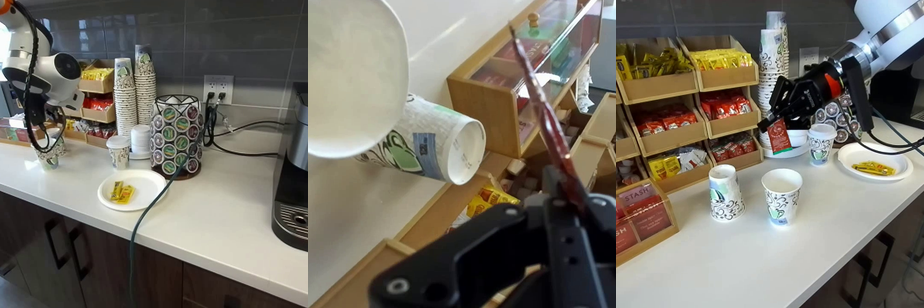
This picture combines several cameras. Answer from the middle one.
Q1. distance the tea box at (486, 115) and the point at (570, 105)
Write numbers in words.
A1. three hundred sixty-seven millimetres

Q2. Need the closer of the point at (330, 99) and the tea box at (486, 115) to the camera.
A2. the point at (330, 99)

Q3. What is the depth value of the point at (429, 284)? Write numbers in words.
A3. eighty-eight millimetres

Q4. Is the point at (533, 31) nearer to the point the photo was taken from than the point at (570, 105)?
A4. yes

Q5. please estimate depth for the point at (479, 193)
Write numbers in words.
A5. four hundred ninety-three millimetres

